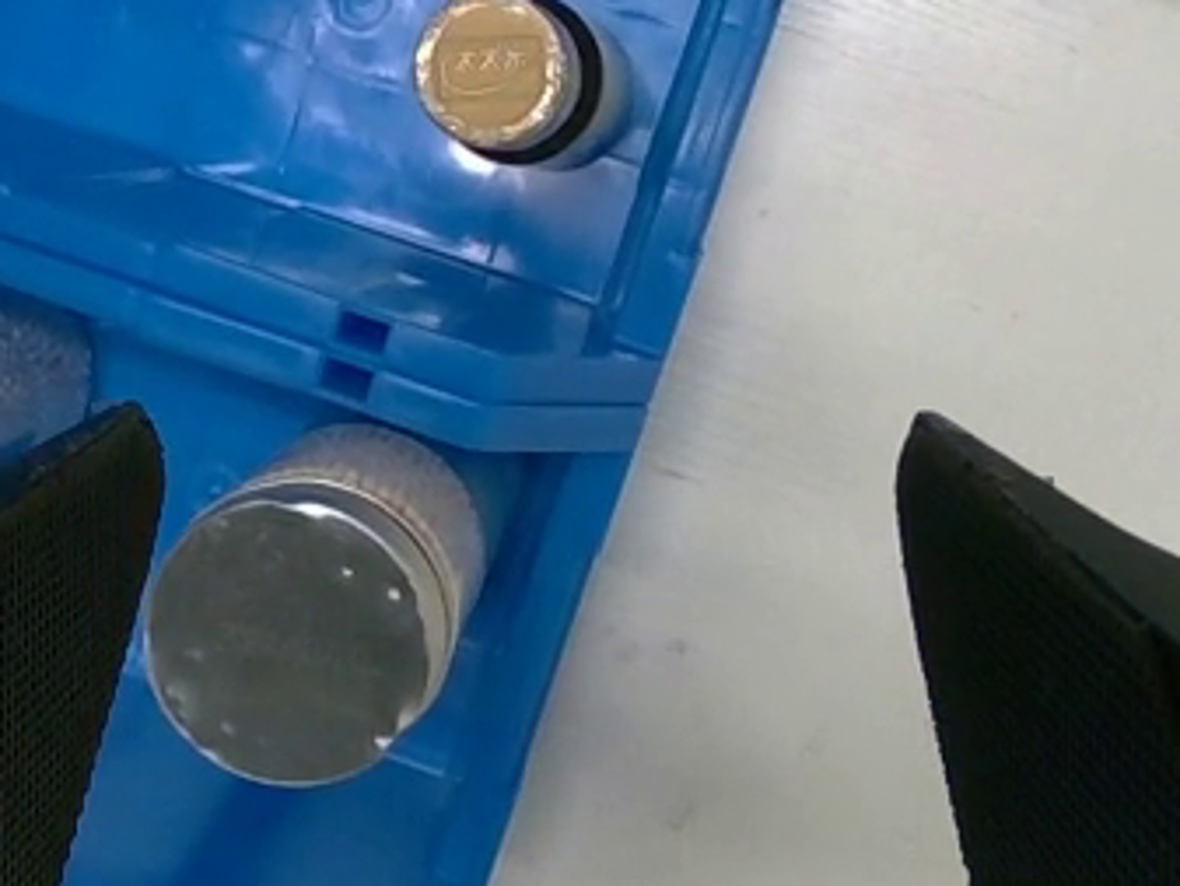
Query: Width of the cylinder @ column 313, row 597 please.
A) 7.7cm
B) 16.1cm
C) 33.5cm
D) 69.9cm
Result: A) 7.7cm
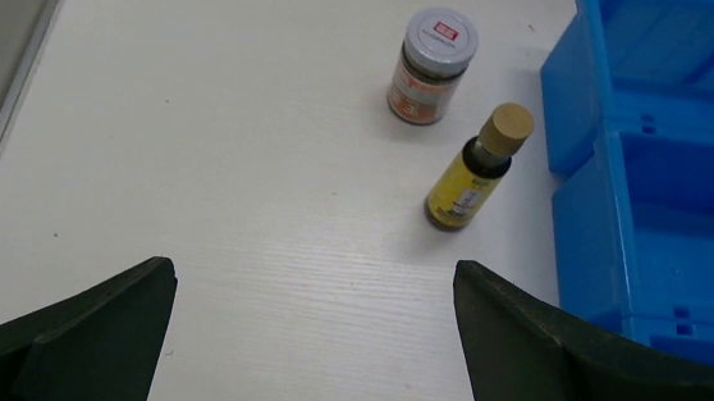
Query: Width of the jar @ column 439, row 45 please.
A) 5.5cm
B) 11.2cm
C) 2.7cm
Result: A) 5.5cm
